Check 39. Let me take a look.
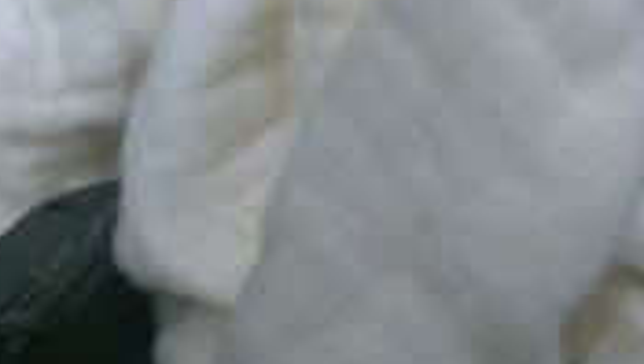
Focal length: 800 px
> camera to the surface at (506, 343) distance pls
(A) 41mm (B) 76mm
(B) 76mm
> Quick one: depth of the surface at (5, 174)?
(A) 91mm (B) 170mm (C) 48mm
(A) 91mm
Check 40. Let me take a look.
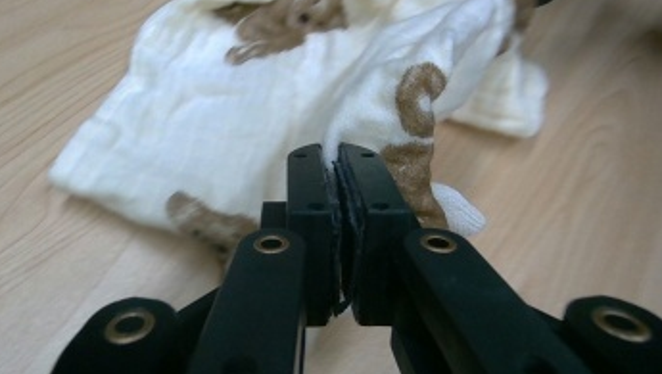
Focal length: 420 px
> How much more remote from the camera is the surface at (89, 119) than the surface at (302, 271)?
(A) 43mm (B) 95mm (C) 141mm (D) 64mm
(B) 95mm
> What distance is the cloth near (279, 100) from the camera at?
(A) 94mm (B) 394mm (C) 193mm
(C) 193mm
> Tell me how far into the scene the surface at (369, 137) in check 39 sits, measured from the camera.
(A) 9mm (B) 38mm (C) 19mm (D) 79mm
(D) 79mm
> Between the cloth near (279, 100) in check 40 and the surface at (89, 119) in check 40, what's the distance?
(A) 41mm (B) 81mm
(B) 81mm
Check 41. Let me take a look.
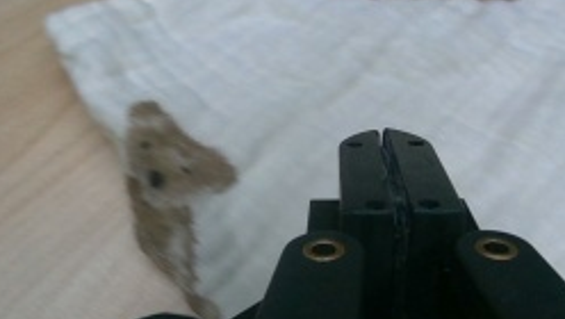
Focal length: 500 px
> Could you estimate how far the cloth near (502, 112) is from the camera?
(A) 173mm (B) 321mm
(A) 173mm
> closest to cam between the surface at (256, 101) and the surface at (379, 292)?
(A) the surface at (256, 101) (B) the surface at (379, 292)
(B) the surface at (379, 292)
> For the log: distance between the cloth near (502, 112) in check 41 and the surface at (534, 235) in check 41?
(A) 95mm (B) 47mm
(B) 47mm
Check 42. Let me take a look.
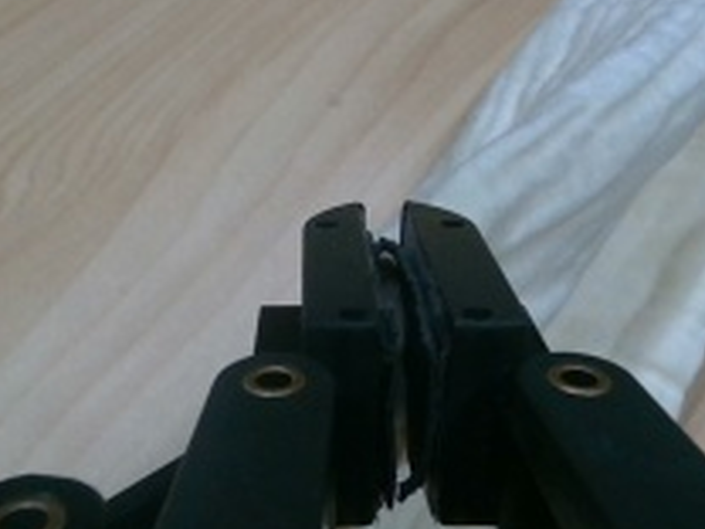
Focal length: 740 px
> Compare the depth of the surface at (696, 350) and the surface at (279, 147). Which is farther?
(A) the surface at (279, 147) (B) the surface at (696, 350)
(A) the surface at (279, 147)
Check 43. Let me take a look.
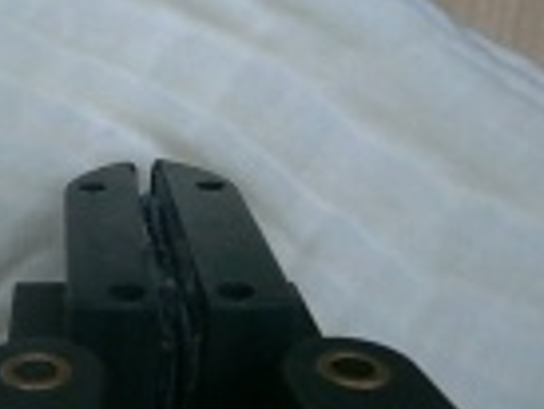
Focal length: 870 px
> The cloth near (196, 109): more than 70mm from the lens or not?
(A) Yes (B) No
(A) Yes
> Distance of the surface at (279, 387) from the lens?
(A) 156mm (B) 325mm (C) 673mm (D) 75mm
(D) 75mm
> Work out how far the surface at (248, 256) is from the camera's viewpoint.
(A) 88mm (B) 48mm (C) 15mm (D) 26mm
(A) 88mm
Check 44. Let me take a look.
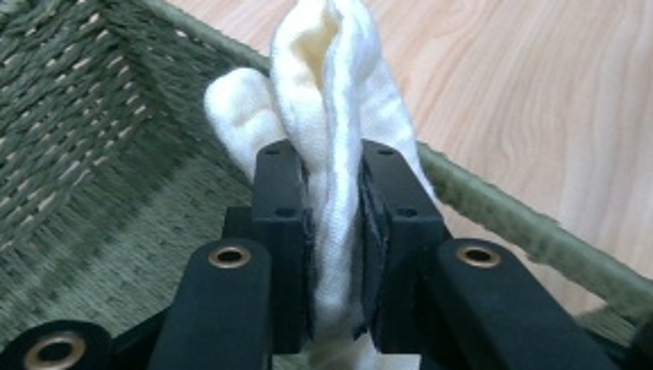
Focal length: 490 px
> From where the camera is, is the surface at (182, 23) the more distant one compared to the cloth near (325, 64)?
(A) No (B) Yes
(B) Yes
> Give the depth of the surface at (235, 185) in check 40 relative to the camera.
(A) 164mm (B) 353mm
(A) 164mm
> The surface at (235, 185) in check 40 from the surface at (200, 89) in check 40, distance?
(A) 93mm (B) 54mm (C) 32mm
(B) 54mm
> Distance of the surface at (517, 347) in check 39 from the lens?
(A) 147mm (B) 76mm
(B) 76mm
